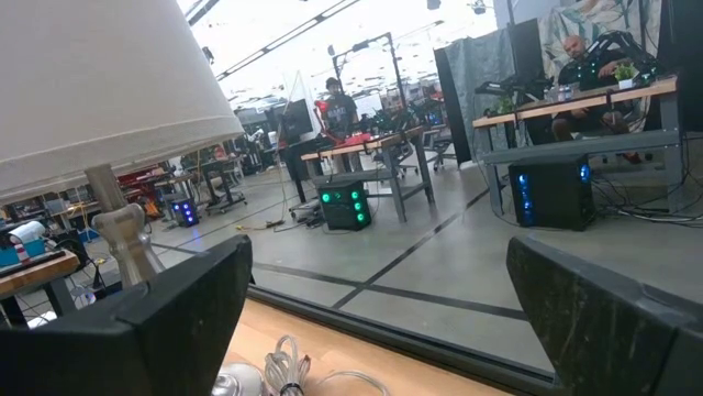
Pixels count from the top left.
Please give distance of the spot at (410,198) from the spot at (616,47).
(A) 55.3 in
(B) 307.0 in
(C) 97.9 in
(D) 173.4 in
C

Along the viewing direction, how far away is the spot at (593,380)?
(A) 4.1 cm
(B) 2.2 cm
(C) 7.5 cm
C

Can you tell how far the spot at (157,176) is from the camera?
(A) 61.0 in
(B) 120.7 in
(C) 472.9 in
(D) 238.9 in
D

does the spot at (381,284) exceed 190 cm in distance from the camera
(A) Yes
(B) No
A

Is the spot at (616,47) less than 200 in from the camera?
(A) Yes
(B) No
A

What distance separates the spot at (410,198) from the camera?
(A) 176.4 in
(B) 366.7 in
A

